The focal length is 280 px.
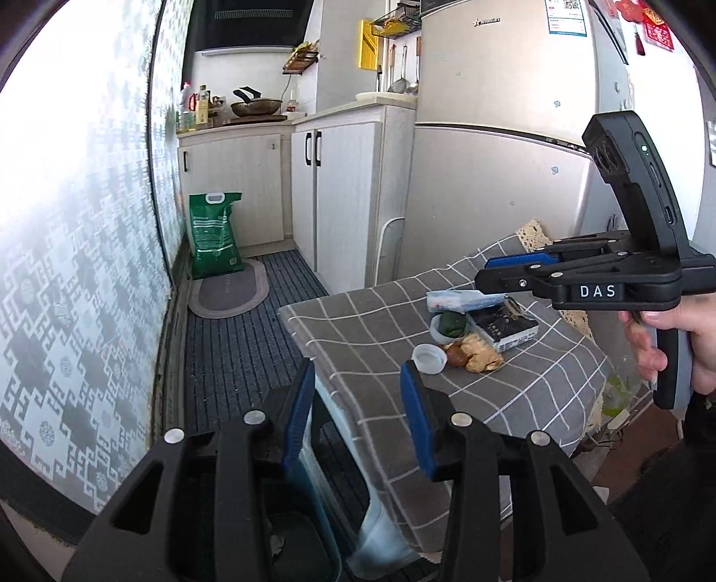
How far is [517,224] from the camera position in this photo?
13.97 inches

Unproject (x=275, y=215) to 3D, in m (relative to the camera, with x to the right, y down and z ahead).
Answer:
(-0.425, -0.436, 1.384)

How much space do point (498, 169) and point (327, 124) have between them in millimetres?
679

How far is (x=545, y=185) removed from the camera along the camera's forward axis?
293mm

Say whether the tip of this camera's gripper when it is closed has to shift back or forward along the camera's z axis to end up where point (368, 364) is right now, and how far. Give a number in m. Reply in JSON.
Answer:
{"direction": "forward", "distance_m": 0.081}

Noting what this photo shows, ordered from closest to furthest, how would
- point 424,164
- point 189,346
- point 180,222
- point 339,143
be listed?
point 424,164
point 339,143
point 189,346
point 180,222

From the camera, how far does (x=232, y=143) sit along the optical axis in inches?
42.72

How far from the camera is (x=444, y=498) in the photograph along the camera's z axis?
5.07 inches

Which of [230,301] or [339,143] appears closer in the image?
[339,143]

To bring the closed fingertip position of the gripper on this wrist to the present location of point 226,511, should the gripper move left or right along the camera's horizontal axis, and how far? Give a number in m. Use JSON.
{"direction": "left", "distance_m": 0.028}

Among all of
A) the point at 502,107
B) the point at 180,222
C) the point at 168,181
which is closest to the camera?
the point at 502,107

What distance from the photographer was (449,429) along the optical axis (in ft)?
0.240

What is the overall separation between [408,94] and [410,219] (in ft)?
2.998

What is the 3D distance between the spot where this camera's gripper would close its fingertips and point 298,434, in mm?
53

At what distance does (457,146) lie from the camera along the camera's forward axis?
422 millimetres

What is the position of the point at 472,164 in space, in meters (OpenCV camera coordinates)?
(0.202, -0.227, 0.403)

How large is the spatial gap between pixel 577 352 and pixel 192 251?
1.552 metres

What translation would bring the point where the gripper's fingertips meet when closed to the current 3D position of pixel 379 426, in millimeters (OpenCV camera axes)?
(15, 44, 23)

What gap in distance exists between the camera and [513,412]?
16.7cm

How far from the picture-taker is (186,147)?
3.236 ft

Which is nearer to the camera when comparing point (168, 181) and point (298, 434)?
point (298, 434)

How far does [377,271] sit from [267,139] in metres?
0.962

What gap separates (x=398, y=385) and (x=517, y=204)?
1.078ft

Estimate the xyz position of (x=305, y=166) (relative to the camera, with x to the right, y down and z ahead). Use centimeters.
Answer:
(-20.5, -54.0, 103.7)

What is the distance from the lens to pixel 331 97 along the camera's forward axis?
1.158 meters

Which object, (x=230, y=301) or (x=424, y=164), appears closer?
(x=424, y=164)

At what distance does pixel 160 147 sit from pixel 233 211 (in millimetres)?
528
